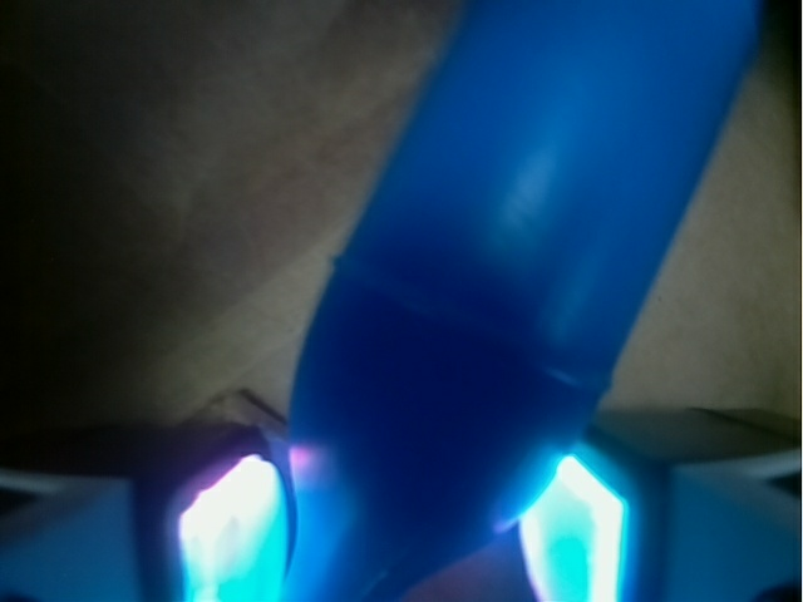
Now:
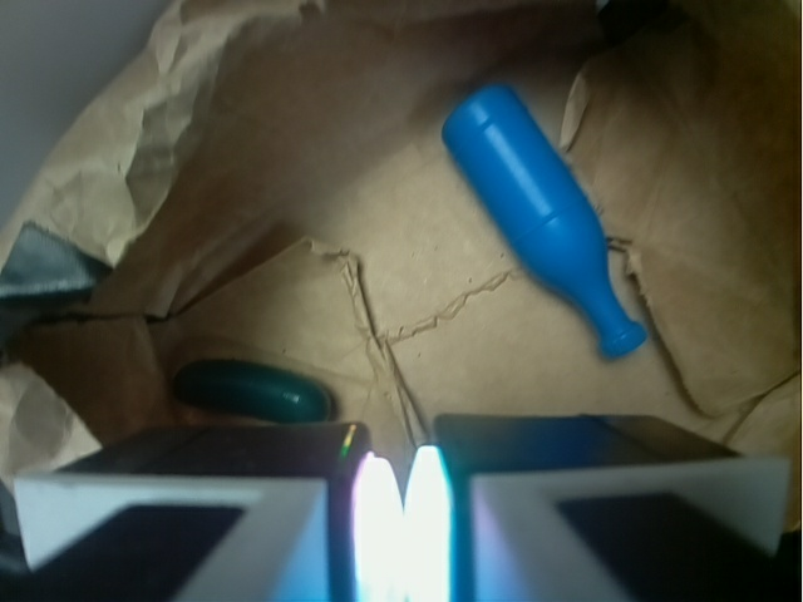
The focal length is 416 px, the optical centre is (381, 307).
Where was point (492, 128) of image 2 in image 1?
moved
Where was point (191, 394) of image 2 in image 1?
out of view
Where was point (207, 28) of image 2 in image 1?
out of view
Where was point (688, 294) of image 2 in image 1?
out of view
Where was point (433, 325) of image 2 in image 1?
out of view
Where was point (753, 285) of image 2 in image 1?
out of view
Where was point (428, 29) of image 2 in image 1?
out of view
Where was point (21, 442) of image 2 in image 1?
out of view
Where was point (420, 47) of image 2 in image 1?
out of view
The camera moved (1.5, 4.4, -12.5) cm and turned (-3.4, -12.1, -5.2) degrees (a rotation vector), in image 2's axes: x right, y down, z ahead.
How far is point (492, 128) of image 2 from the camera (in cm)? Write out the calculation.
Match in image 1: it moved, so can't triangulate
Depth by eye ~ 14.7 cm
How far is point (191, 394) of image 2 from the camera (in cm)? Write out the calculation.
Match in image 1: out of view, so can't triangulate
Depth by eye ~ 17.8 cm
